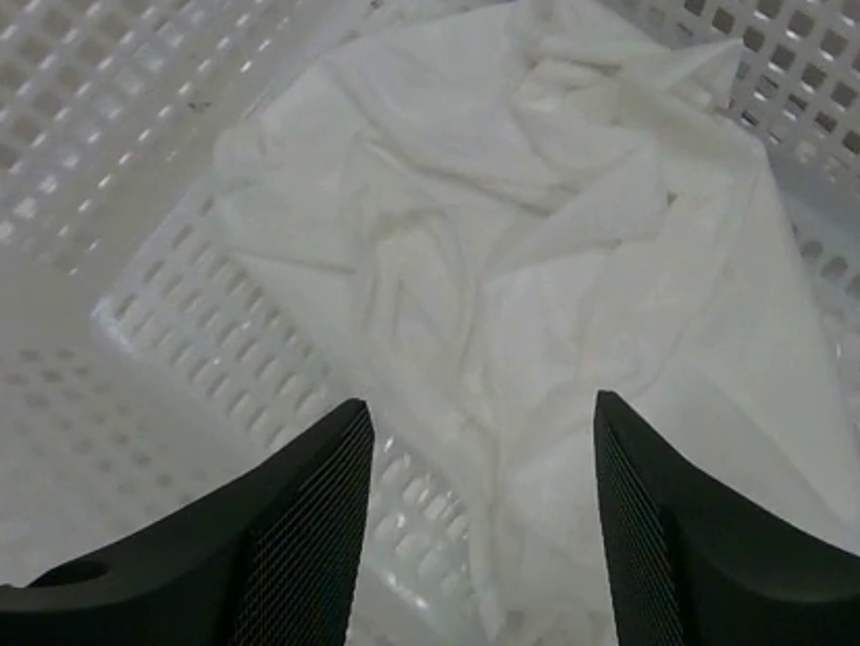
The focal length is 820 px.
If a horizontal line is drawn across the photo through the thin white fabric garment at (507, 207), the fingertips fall below it.
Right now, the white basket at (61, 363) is 7.0 inches from the gripper tips.
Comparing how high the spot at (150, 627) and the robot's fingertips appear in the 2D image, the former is lower.
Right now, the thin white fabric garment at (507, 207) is 5.4 inches from the gripper tips.
